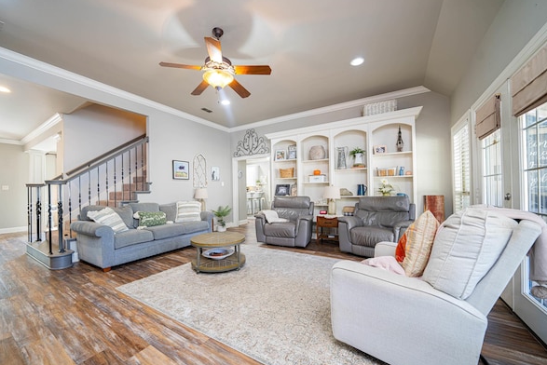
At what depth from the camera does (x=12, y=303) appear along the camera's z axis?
6.63 feet

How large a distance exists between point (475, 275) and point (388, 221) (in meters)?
2.89

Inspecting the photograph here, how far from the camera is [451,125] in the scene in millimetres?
3884

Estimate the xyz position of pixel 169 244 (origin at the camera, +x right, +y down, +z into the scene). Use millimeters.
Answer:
(-1829, 1082, 3652)

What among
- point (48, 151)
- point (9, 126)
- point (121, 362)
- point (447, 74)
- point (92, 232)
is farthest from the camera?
point (48, 151)

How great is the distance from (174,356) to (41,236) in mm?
4488

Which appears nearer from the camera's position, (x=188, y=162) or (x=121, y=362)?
(x=121, y=362)

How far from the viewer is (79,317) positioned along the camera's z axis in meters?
1.81

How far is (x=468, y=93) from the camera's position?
299cm

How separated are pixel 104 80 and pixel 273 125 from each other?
3649 mm

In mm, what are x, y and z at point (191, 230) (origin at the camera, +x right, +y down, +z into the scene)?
(-1582, 922, 4032)

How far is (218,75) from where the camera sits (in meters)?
2.42

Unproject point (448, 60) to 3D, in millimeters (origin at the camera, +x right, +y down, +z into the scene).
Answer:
(2358, -1654, 2993)

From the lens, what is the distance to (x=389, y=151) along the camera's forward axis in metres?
4.48

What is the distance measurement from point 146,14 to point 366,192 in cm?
443

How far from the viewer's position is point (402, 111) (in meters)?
4.07

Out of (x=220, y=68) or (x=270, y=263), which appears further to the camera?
(x=270, y=263)

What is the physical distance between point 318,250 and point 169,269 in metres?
2.42

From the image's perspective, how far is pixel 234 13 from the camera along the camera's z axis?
2247 millimetres

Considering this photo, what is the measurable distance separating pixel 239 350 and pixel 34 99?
17.7 feet

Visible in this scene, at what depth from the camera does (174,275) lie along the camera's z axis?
2.70 m

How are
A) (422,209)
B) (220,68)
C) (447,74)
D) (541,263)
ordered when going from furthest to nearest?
(422,209) → (447,74) → (220,68) → (541,263)

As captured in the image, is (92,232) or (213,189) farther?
(213,189)
